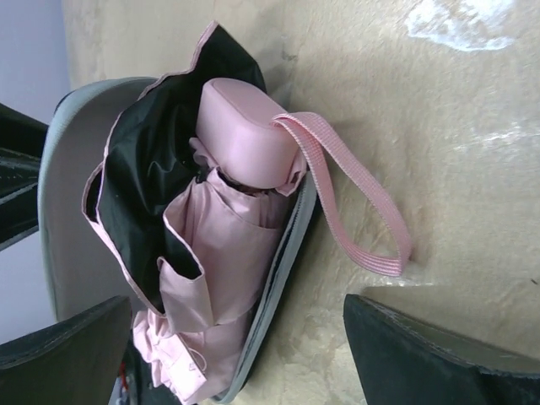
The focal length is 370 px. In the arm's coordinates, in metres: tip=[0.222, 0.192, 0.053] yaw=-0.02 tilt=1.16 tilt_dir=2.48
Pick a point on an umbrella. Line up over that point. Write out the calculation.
Umbrella: at (226, 229)
Spot straight below the gripper: (234, 297)
Error right in the image ≈ -0.002 m
Error up in the image ≈ 0.028 m
Image right, in the arm's axes = (cos(yaw), sin(yaw)) = (cos(-0.02), sin(-0.02)) = (1.000, -0.020)
Image up, in the arm's axes = (-sin(yaw), cos(yaw)) = (0.020, 1.000)
Move = error right × image right + error up × image up = -0.002 × (1.000, -0.020) + 0.028 × (0.020, 1.000) = (-0.001, 0.028) m
Goal = tip + move = (0.222, 0.192) + (-0.001, 0.028) = (0.221, 0.220) m
Length of the move = √((-0.001)² + 0.028²) = 0.028 m
Lined up before the move (within 0.02 m)? 0.028 ≥ 0.02, so no
